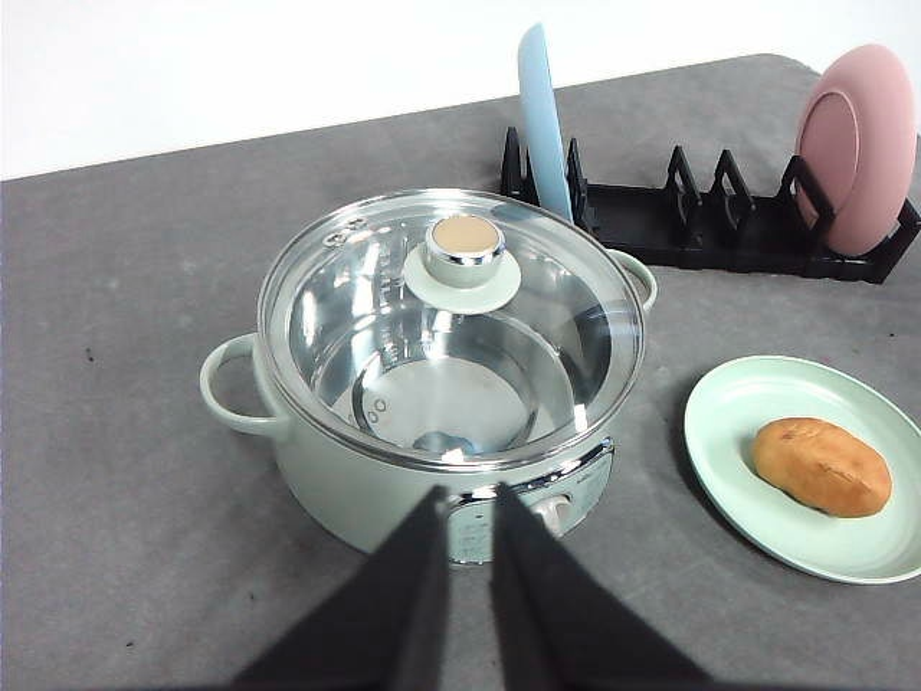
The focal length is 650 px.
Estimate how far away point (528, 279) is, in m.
0.500
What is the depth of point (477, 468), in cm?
33.7
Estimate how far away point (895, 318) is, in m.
0.666
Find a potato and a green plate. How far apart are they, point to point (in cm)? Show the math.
Potato: pixel (820, 467), depth ~ 47.0 cm
Green plate: pixel (720, 431), depth ~ 54.4 cm
Difference in the image plane ~ 4.7 cm
Depth difference = 54.4 - 47.0 = 7.4 cm
Total distance = sqrt(difference in the image plane**2 + depth difference**2) = sqrt(4.7**2 + 7.4**2) = 8.8 cm
